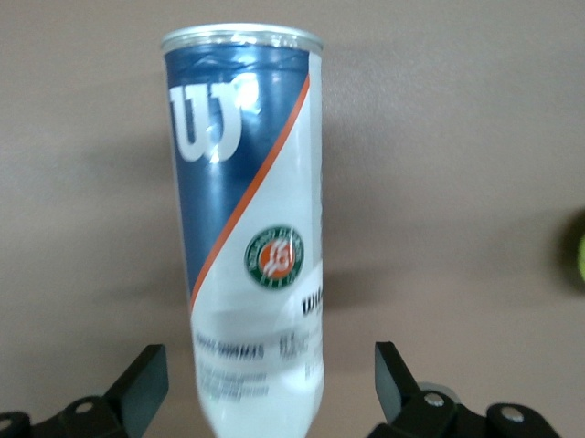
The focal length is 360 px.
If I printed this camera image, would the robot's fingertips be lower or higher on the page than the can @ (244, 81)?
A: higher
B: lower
B

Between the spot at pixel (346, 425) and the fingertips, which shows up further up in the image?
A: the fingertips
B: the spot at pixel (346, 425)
A

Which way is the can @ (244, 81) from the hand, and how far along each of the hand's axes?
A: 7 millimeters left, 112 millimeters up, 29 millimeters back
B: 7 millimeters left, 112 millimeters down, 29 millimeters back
A

